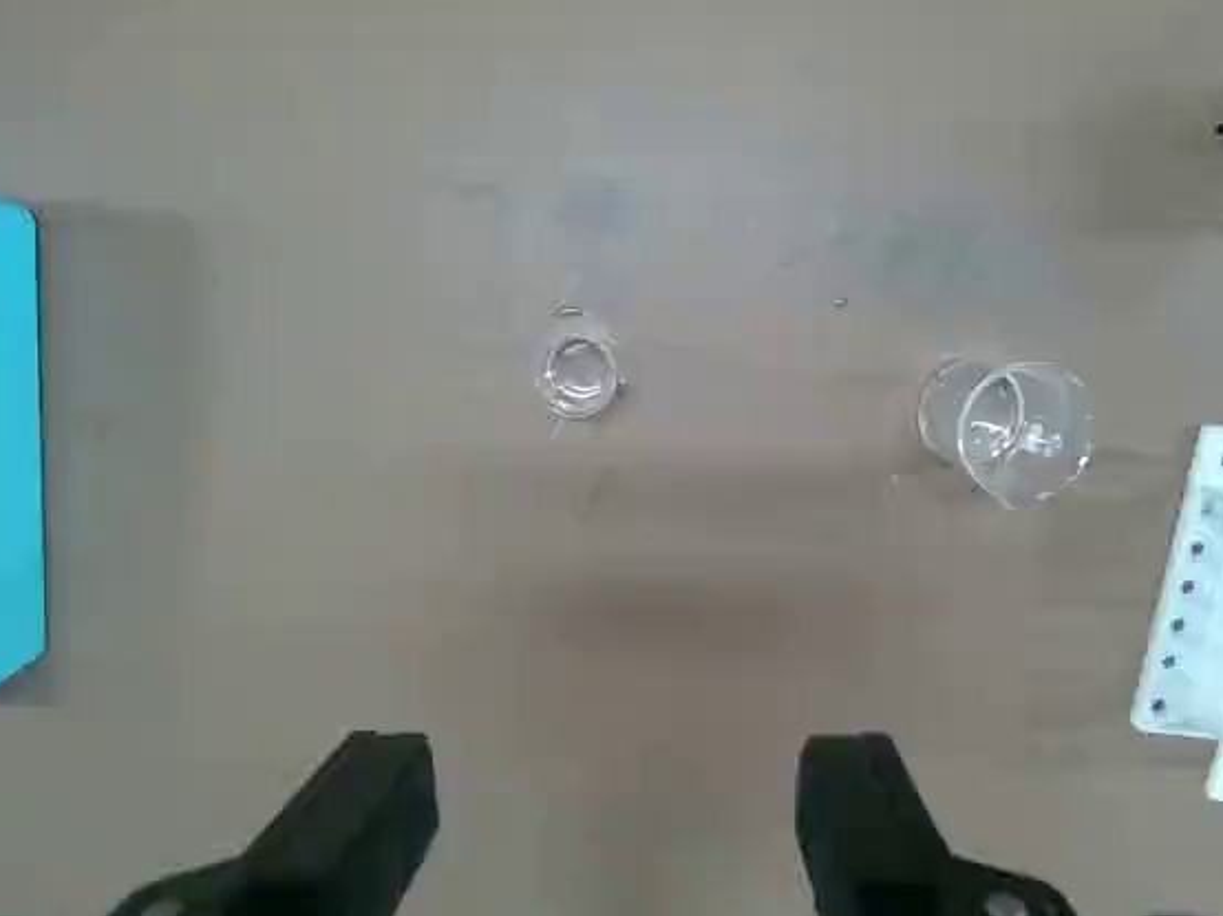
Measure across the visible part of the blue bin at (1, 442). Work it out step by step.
Actual size ≈ 30.6 cm
Edges: (6, 199), (6, 685)
Apparent size = 685 - 199 = 486 px
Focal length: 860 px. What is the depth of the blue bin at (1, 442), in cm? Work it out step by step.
Depth = focal length * actual size / apparent size = 860 * 30.6 / 486 = 54.1 cm
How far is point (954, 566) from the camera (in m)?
0.58
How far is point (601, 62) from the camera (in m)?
0.52
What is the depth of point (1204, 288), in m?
0.55
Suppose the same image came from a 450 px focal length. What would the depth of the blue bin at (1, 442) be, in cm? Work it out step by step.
Depth = focal length * actual size / apparent size = 450 * 30.6 / 486 = 28.3 cm
